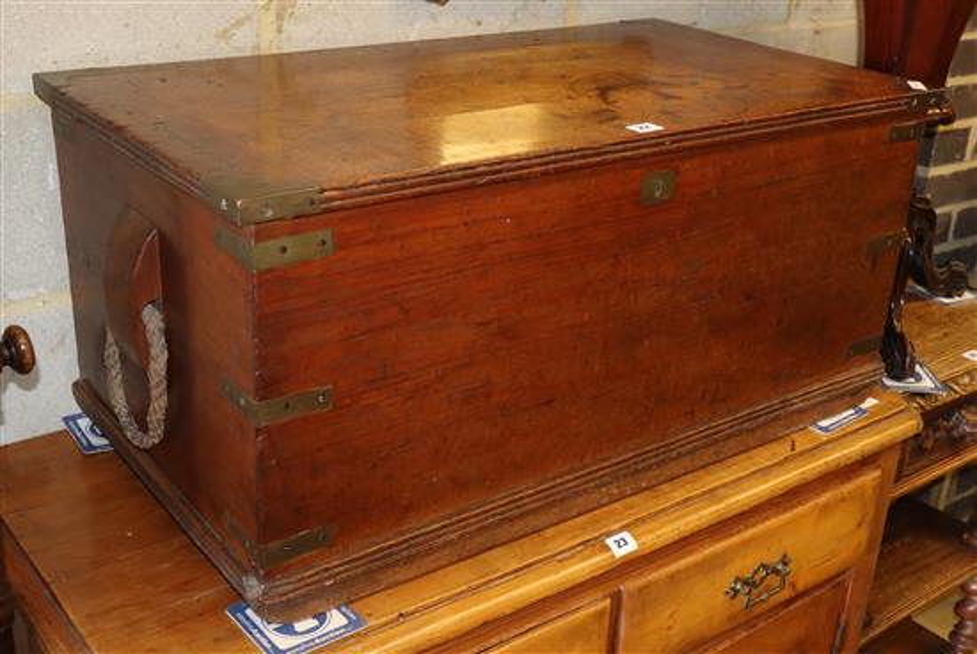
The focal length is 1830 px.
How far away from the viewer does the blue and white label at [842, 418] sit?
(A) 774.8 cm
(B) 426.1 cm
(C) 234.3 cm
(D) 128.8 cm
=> (C)
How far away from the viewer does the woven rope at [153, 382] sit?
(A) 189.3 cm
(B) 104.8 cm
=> (A)
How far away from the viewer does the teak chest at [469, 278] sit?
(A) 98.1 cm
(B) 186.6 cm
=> (B)
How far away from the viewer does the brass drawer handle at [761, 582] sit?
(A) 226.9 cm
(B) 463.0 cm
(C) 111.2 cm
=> (A)
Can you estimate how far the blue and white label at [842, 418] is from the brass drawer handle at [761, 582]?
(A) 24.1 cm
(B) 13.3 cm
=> (A)
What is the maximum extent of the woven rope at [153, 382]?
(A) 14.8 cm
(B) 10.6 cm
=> (A)
